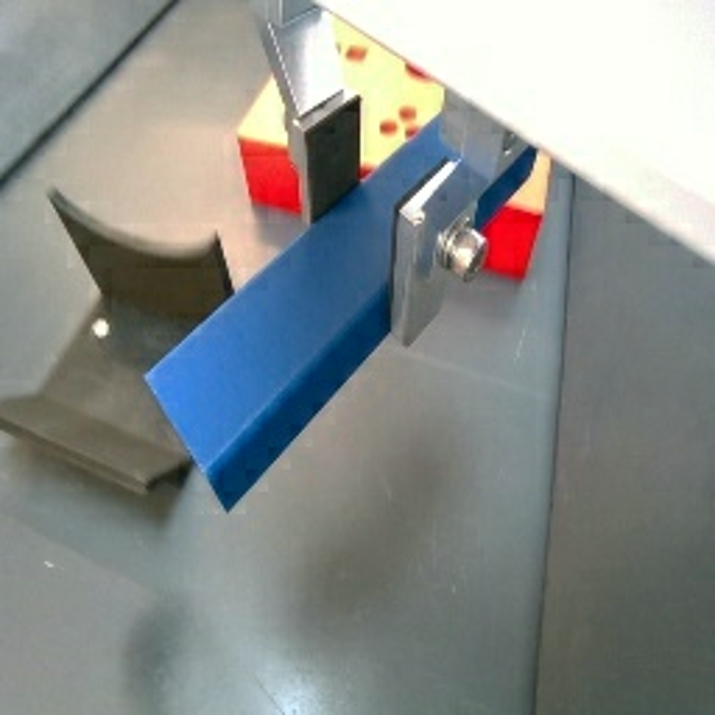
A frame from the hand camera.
Is the distance from the camera to point <280, 213> smaller than the distance from the camera to point <322, 110>? Format: JSON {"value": false}
Tell me the distance from the viewpoint to point <325, 230>. Answer in cm. Format: JSON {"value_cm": 14.0}
For this photo, is point <395, 241> or point <196, 174> closer to the camera? Format: JSON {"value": "point <395, 241>"}
Can you tell how far point <685, 551> is from the camera, in cm? Format: JSON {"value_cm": 17.8}
